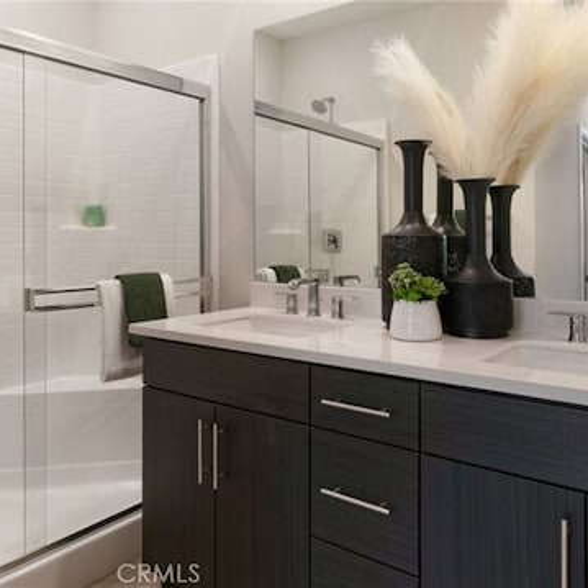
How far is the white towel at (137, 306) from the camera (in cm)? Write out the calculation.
Edge pixels: (135, 272), (135, 376)
Actual size: about 36.5 cm
Apparent size = 376 - 272 = 104 px
Focal length: about 590 px
Distance = focal length * actual size / apparent size = 590 * 36.5 / 104 = 207.1 cm
